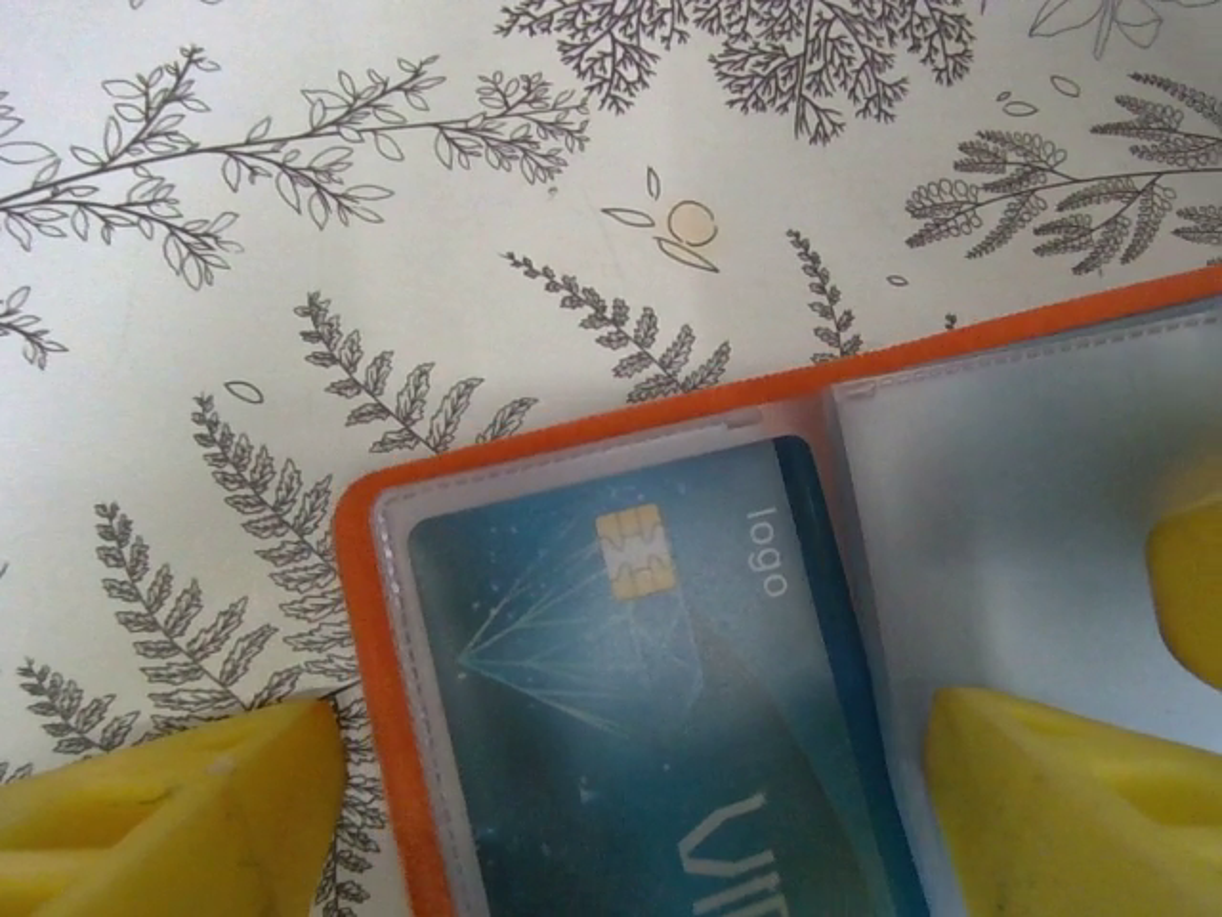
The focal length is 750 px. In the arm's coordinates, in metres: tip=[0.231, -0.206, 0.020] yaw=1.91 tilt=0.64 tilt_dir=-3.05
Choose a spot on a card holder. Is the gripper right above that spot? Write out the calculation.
Card holder: at (367, 575)
Where the gripper would land: (631, 732)
Gap right in the picture ≈ -0.034 m
Gap up in the picture ≈ 0.019 m
Picture right, in the arm's axes = (cos(yaw), sin(yaw)) = (cos(1.91), sin(1.91)) = (-0.333, 0.943)
Picture up, in the arm's axes = (-sin(yaw), cos(yaw)) = (-0.943, -0.333)
Move = gap right × picture right + gap up × picture up = -0.034 × (-0.333, 0.943) + 0.019 × (-0.943, -0.333) = (-0.007, -0.038) m
Target = tip + move = (0.231, -0.206) + (-0.007, -0.038) = (0.224, -0.244) m
Length of the move = √((-0.007)² + (-0.038)²) = 0.039 m
Lined up (within 0.02 m)? 0.039 ≥ 0.02, so no
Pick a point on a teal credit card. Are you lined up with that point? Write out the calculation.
Teal credit card: at (631, 669)
Where the gripper would land: (631, 732)
Gap right in the picture ≈ -0.001 m
Gap up in the picture ≈ 0.008 m
Picture right, in the arm's axes = (cos(yaw), sin(yaw)) = (cos(1.91), sin(1.91)) = (-0.333, 0.943)
Picture up, in the arm's axes = (-sin(yaw), cos(yaw)) = (-0.943, -0.333)
Move = gap right × picture right + gap up × picture up = -0.001 × (-0.333, 0.943) + 0.008 × (-0.943, -0.333) = (-0.007, -0.004) m
Target = tip + move = (0.231, -0.206) + (-0.007, -0.004) = (0.224, -0.210) m
Length of the move = √((-0.007)² + (-0.004)²) = 0.008 m
Lined up (within 0.02 m)? 0.008 < 0.02, so yes
